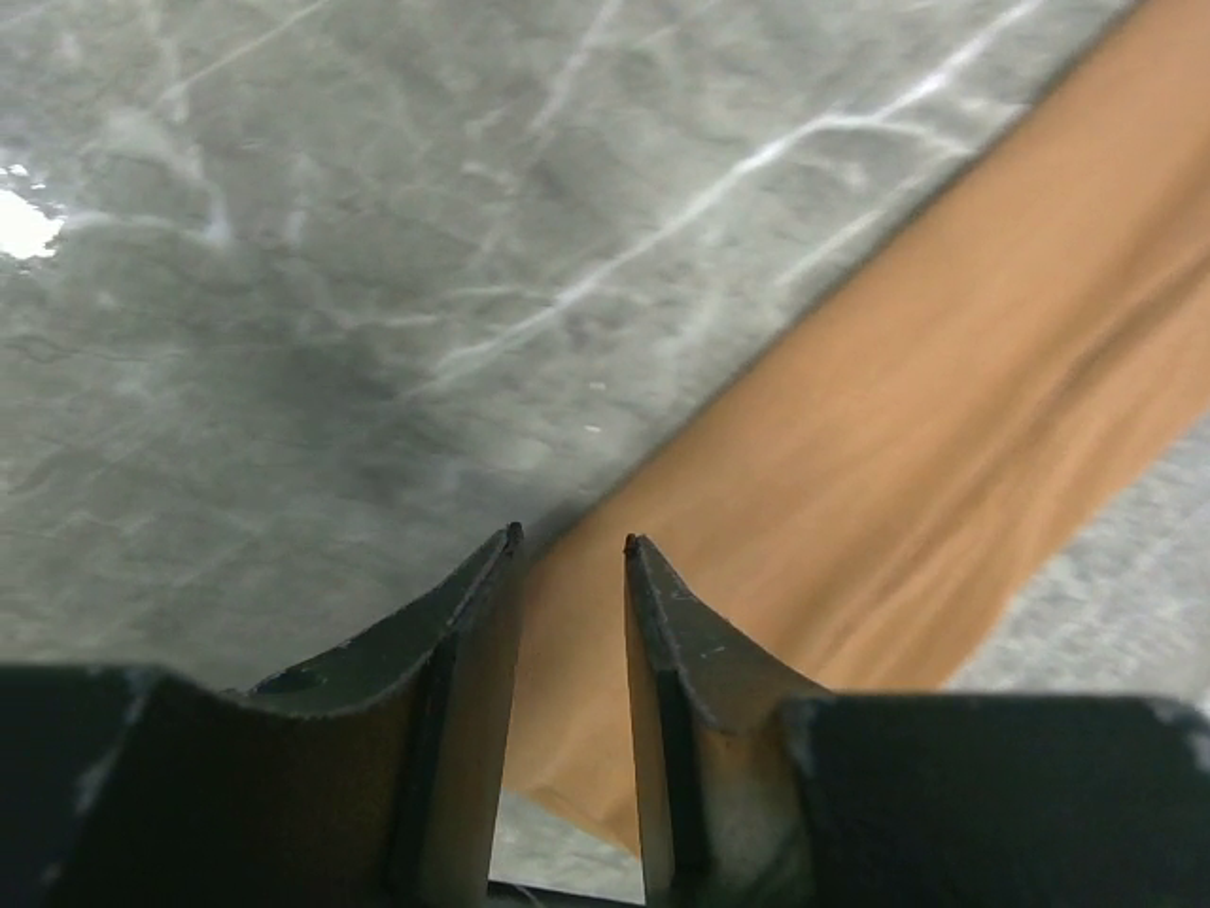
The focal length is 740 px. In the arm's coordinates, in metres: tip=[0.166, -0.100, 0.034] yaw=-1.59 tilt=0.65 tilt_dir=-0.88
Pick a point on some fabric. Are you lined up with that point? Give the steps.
Fabric: at (863, 500)
Going straight down, the gripper lands at: (518, 489)
Error right in the picture ≈ 0.107 m
Error up in the picture ≈ -0.029 m
Picture right, in the arm's axes = (cos(yaw), sin(yaw)) = (cos(-1.59), sin(-1.59)) = (-0.019, -1.000)
Picture up, in the arm's axes = (-sin(yaw), cos(yaw)) = (1.000, -0.019)
Move = error right × picture right + error up × picture up = 0.107 × (-0.019, -1.000) + (-0.029) × (1.000, -0.019) = (-0.031, -0.106) m
New position = tip + move = (0.166, -0.100) + (-0.031, -0.106) = (0.135, -0.206) m
Length of the move = √((-0.031)² + (-0.106)²) = 0.110 m
Lined up (within 0.02 m)? 0.110 ≥ 0.02, so no
